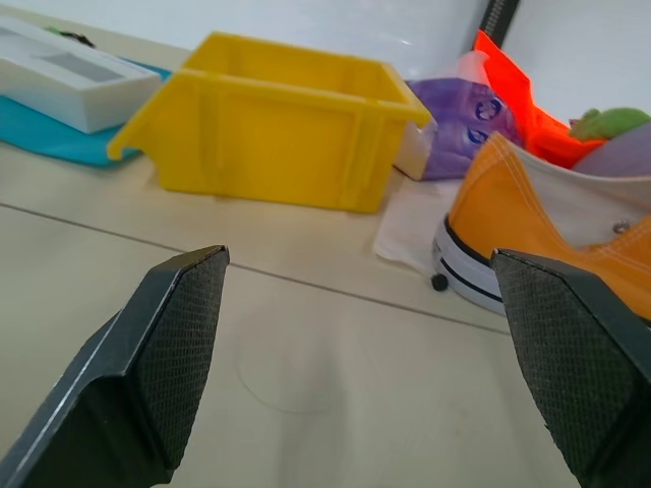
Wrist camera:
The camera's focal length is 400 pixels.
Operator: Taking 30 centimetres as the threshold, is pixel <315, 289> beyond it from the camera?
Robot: no
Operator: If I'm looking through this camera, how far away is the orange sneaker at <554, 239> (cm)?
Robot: Somewhere near 22.4 centimetres.
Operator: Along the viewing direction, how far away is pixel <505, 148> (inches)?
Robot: Around 8.7 inches.
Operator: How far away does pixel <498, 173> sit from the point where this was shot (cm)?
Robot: It's 22.4 centimetres away.
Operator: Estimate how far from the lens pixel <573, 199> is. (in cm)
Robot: Around 24.4 centimetres.
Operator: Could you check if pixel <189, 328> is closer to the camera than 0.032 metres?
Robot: no
